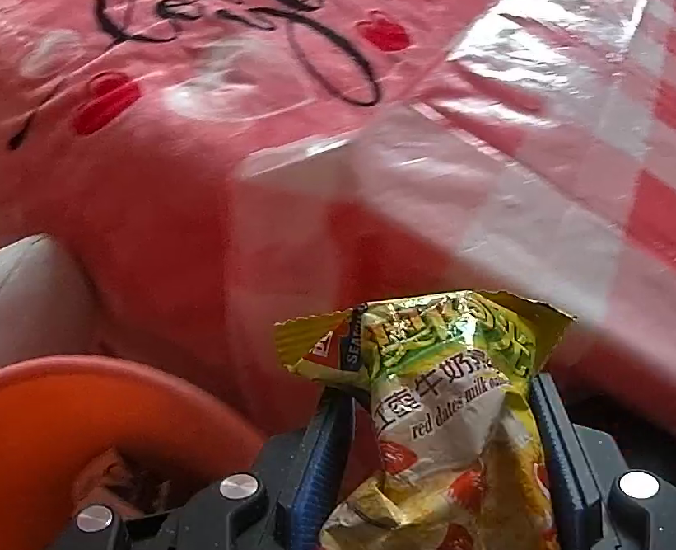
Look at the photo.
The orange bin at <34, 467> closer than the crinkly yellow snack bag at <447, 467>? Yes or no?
No.
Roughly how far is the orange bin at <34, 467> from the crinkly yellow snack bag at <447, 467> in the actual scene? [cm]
Around 25.3cm, point to point.
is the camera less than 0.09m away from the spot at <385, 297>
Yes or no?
No.
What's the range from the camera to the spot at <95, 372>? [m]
I'd say 0.189m.
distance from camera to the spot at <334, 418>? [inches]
Somewhere near 4.0in.
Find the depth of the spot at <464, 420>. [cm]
It's about 8.5cm away.
